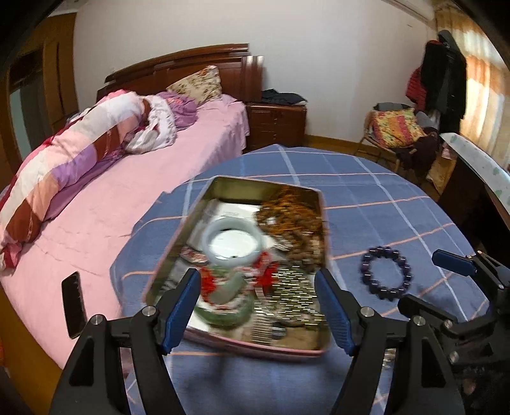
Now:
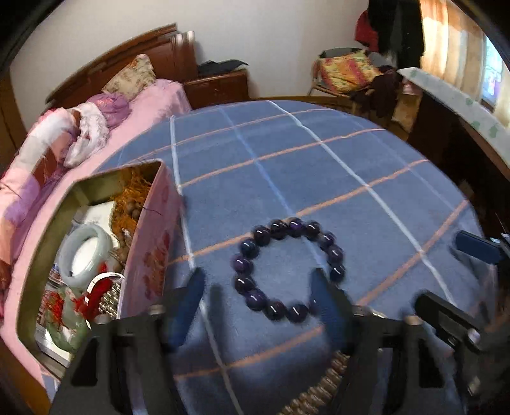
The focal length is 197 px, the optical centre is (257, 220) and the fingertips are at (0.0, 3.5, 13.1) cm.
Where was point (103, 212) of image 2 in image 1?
[241, 211]
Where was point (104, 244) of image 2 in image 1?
[260, 238]
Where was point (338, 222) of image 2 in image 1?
[405, 253]
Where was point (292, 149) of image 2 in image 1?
[377, 203]
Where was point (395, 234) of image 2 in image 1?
[432, 265]
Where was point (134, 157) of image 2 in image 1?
[259, 174]
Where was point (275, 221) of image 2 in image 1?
[378, 247]
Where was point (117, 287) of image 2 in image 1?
[284, 273]
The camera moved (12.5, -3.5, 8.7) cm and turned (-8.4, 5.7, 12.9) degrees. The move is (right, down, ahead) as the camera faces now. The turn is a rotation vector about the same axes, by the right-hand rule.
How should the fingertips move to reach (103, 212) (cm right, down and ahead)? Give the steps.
Match in image 1: (241, 211)
Lens distortion: too large to triangulate
Depth: about 17.8 cm
Right of the camera: about -17.9 cm
Down from the camera: about -1.0 cm
From the fingertips = (right, down, depth) - fingertips = (-17.9, -1.0, 17.8) - (0.0, 3.5, 13.1) = (-17.9, -4.5, 4.7) cm
Is that point where the fingertips would close? no
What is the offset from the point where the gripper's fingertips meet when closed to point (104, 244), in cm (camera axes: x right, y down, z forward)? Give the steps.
Match in image 1: (260, 238)
Lens distortion: too large to triangulate
Depth: about 14.3 cm
Right of the camera: about -14.4 cm
Down from the camera: about 2.2 cm
From the fingertips = (right, down, depth) - fingertips = (-14.4, 2.2, 14.3) - (0.0, 3.5, 13.1) = (-14.4, -1.3, 1.2) cm
Is that point where the fingertips would close? no
